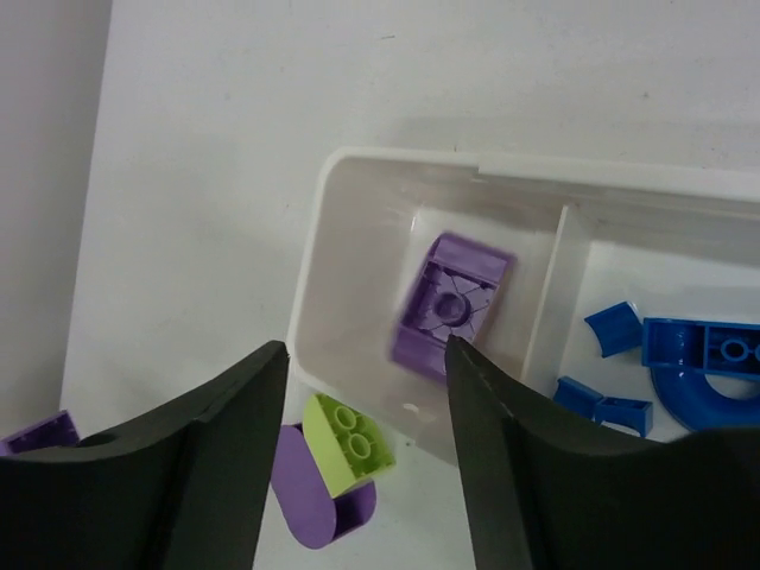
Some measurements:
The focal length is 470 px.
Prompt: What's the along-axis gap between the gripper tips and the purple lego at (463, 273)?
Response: Close to 4.1 centimetres.

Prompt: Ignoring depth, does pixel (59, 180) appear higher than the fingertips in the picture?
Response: Yes.

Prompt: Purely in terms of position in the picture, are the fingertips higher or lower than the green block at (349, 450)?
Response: In the picture, the fingertips appear higher than the green block at (349, 450).

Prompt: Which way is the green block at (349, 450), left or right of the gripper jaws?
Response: Left, I think.

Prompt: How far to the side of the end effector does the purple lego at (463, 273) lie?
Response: It comes to 3.7 centimetres to the right.

